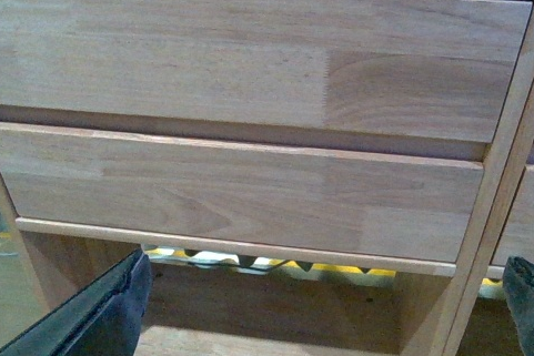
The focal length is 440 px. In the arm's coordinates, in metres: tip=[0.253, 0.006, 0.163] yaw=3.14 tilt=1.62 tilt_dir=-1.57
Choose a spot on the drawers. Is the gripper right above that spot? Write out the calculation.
Drawers: pixel (243, 59)
Going straight down, the gripper lands: below the image
Offset right in the image ≈ -0.048 m
Offset up in the image ≈ 0.335 m
Image right, in the arm's axes = (cos(yaw), sin(yaw)) = (cos(3.14), sin(3.14)) = (-1.000, 0.002)
Image up, in the arm's axes = (-sin(yaw), cos(yaw)) = (-0.002, -1.000)
Move = offset right × image right + offset up × image up = -0.048 × (-1.000, 0.002) + 0.335 × (-0.002, -1.000) = (0.047, -0.335) m
Goal = tip + move = (0.253, 0.006) + (0.047, -0.335) = (0.300, -0.329) m
Length of the move = √(0.047² + (-0.335)²) = 0.338 m
Lined up (within 0.02 m)? 0.338 ≥ 0.02, so no
